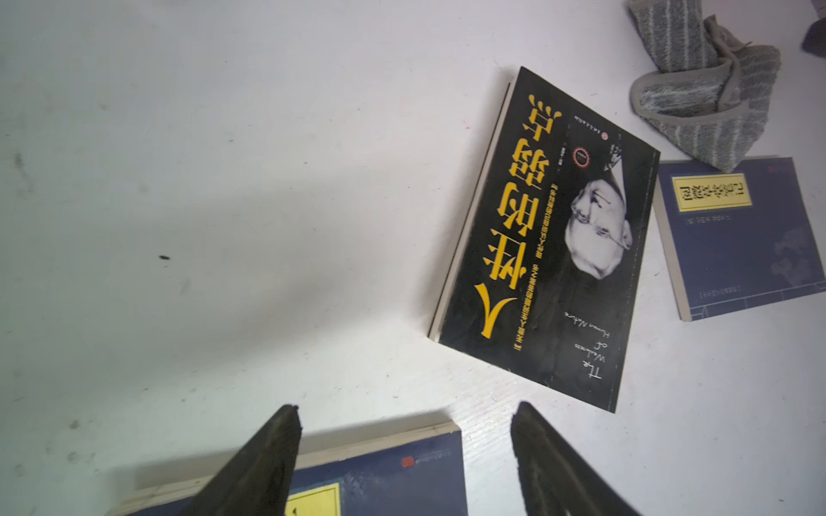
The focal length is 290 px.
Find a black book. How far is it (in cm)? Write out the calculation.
Pixel: (550, 241)
Edge pixels: (519, 375), (604, 117)
Apparent size = sqrt((604 - 519)^2 + (375 - 117)^2) = 272 px
True size: about 21.0 cm
Depth = focal length * true size / apparent size = 290 * 21.0 / 272 = 22.4 cm
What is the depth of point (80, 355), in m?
0.161
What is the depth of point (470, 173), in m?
0.221
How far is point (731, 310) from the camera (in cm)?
25.3
